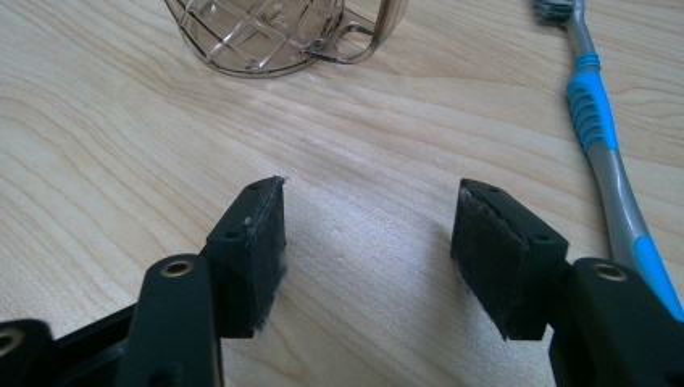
Question: At what distance from the camera does the mug near <281, 37> appear?
Answer: about 5.1 inches

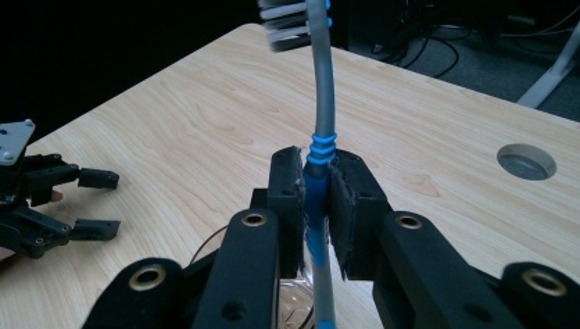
Question: At what distance from the camera does the point at <411, 111> appear?
Answer: about 14.8 inches

